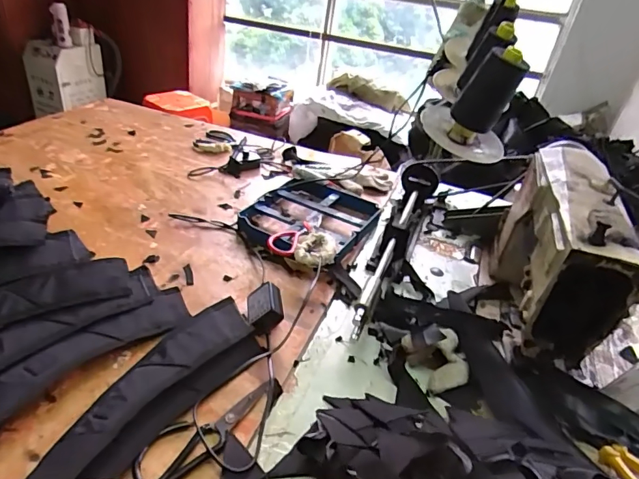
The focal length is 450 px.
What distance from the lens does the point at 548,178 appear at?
28.09 inches

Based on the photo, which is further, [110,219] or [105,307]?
[110,219]

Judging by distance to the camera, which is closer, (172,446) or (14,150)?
(172,446)

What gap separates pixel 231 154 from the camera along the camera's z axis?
3.701 ft

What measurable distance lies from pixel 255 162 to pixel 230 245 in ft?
1.16

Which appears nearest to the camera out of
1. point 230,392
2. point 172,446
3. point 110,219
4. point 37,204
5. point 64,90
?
point 172,446

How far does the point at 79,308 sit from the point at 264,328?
251mm

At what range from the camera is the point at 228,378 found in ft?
1.85

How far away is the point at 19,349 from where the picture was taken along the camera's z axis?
1.706 ft

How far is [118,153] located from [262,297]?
0.65m

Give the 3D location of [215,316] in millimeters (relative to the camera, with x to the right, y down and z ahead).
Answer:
(-145, 108, 617)

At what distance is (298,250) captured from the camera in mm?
739

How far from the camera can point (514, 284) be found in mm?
819

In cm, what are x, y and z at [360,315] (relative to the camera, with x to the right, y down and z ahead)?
(5.6, 10.6, 63.5)

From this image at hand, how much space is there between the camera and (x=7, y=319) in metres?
0.54

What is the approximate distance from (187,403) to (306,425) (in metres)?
0.14

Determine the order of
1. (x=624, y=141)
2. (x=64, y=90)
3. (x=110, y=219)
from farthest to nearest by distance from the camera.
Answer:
(x=64, y=90) > (x=624, y=141) > (x=110, y=219)

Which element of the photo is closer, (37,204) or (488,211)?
(37,204)

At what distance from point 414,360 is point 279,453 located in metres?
0.23

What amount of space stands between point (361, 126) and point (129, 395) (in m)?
1.82

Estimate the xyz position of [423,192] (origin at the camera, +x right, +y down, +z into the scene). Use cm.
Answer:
(22.0, -10.1, 98.7)

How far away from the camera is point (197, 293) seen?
2.287ft

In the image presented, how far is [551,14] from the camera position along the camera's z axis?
6.989 ft
